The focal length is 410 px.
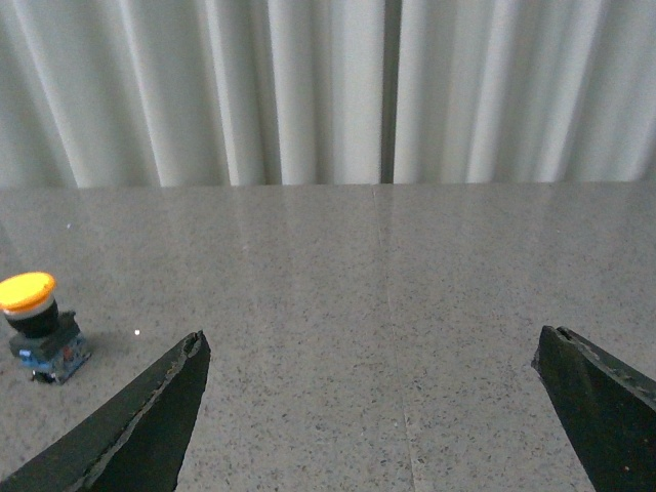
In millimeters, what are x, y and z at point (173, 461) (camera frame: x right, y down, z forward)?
(-32, 43, 83)

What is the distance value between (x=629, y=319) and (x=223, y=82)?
555 millimetres

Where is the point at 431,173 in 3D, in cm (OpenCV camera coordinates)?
(16.4, -12.3, 65.1)

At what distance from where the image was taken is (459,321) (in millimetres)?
345

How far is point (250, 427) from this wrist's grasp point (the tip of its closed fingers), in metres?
0.19

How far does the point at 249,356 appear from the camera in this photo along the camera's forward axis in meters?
0.31

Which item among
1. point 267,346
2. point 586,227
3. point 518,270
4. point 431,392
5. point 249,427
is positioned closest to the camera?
point 249,427

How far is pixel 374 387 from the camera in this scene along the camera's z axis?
28.2cm

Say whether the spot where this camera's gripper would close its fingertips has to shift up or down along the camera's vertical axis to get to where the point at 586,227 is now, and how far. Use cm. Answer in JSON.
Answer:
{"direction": "up", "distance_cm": 5.2}

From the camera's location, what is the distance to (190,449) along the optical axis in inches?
9.60

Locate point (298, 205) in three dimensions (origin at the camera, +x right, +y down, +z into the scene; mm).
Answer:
(-41, -63, 568)

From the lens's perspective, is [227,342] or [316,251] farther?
[316,251]

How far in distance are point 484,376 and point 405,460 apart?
0.09 metres

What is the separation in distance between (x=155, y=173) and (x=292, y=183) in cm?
23.7

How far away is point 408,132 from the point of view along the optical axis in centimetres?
60.0

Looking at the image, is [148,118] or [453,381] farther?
[148,118]

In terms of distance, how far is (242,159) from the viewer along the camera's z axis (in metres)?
0.64

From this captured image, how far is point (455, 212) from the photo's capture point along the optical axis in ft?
1.77

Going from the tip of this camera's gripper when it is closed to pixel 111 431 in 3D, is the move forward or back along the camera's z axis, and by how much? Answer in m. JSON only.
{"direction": "back", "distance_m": 0.034}

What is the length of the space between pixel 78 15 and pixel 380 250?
52.9cm

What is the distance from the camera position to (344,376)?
292mm

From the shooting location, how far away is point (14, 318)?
0.26 meters

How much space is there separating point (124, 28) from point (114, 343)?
0.47 metres

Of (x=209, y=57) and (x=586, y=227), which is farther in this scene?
(x=209, y=57)

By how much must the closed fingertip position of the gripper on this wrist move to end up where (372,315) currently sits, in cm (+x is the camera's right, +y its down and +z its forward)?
(3.0, 3.3, 25.3)

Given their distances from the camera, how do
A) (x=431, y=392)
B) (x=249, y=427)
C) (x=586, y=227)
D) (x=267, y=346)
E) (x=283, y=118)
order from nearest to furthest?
(x=249, y=427) < (x=431, y=392) < (x=267, y=346) < (x=586, y=227) < (x=283, y=118)

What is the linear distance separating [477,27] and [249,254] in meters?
0.43
